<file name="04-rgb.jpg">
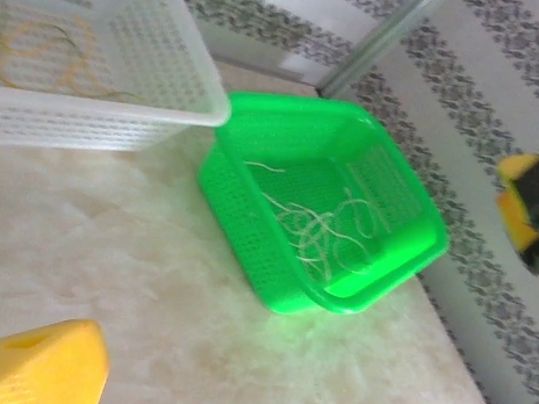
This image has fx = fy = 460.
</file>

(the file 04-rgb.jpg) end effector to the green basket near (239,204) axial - 33 cm
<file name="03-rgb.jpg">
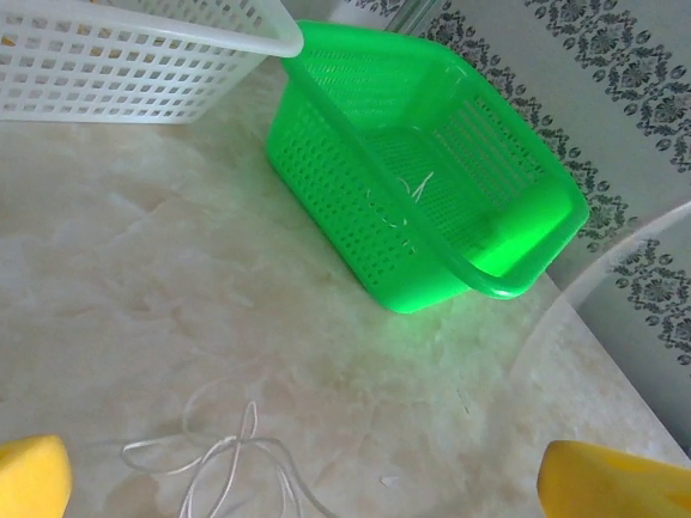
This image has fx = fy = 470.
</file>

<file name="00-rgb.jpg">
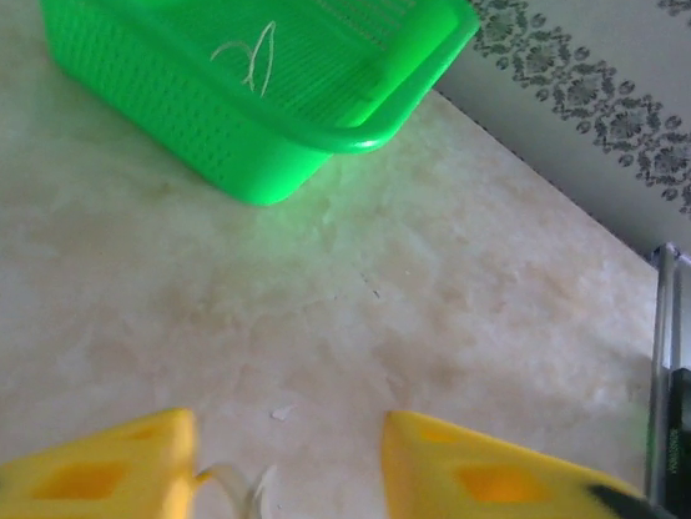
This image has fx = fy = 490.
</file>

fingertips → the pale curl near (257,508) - 15 cm
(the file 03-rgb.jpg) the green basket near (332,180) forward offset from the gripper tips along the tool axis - 28 cm
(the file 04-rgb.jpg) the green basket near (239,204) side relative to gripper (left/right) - left
